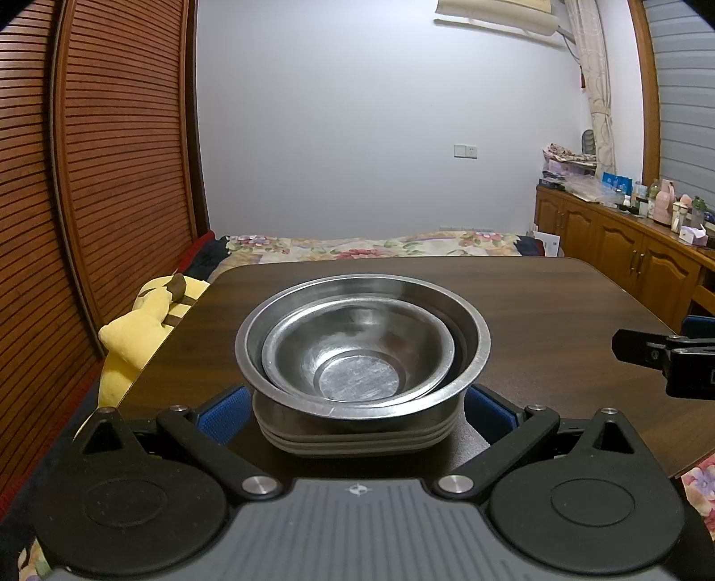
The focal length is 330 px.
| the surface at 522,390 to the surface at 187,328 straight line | 1.3ft |
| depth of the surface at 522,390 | 0.9ft |
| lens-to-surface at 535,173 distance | 6.8ft |
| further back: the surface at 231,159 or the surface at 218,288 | the surface at 231,159 |
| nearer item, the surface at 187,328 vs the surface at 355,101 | the surface at 187,328 |
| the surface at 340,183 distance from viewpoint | 7.0ft |
